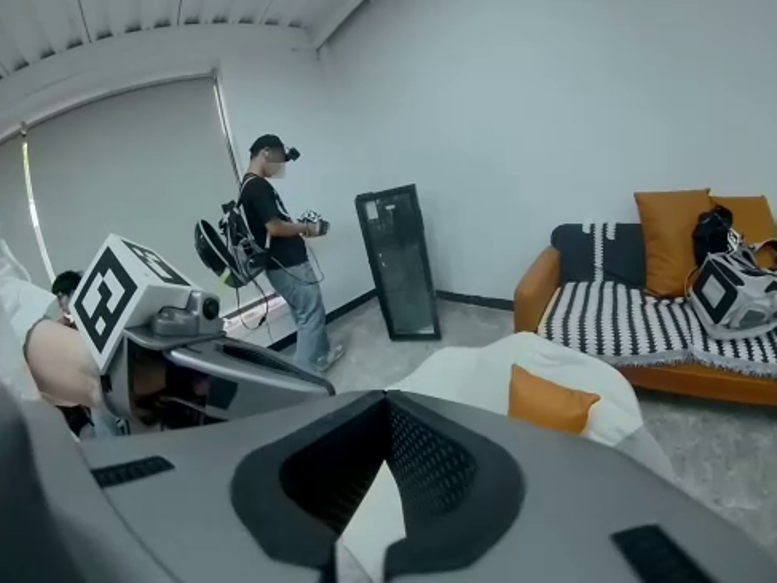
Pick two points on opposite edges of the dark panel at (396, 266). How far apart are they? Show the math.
True size ≈ 37.2 cm
Edges: (373, 272), (427, 260)
Size in the image = sqrt((427 - 373)^2 + (272 - 260)^2) = 55 px
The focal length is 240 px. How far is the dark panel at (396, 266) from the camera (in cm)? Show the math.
Distance from the camera = focal length * true size / size in the image = 240 * 37.2 / 55 = 162.3 cm
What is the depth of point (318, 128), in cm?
203.2
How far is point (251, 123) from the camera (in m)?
1.660
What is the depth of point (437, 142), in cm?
160.6
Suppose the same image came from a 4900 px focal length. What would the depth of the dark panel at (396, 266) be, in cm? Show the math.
Distance from the camera = focal length * true size / size in the image = 4900 * 37.2 / 55 = 3314.2 cm
